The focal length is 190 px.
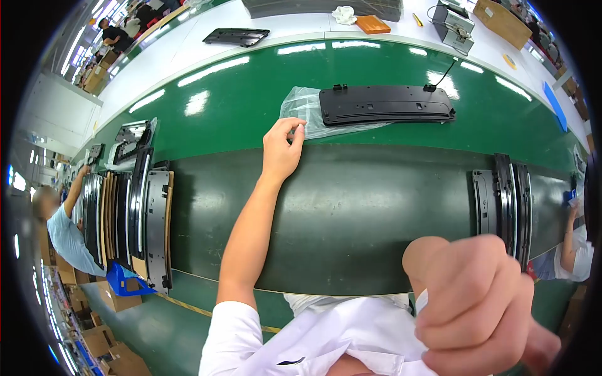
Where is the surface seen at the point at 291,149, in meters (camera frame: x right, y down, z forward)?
(-0.025, -0.095, 0.365)

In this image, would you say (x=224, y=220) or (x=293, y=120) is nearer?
(x=293, y=120)

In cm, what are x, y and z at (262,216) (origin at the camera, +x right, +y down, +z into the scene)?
(-8.1, 3.4, 36.4)

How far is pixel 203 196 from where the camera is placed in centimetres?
45.7

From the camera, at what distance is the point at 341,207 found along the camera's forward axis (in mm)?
396

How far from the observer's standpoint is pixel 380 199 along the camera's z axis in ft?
1.262

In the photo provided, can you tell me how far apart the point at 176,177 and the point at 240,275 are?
358 millimetres

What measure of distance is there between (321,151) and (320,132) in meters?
0.051

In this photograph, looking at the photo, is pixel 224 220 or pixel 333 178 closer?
pixel 333 178

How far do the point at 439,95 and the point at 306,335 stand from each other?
0.635m

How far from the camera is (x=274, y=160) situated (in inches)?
14.18

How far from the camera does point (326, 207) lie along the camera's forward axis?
0.402 meters

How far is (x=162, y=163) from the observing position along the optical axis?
471mm

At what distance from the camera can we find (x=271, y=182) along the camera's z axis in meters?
0.366

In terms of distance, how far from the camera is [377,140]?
0.409m

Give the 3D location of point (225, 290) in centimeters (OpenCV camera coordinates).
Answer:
(-15.1, 17.6, 31.5)

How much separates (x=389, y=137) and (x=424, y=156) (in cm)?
9.6

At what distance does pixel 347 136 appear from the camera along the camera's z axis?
0.421 m

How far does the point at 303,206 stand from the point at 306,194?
2.7cm

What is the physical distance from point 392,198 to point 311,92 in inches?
12.94
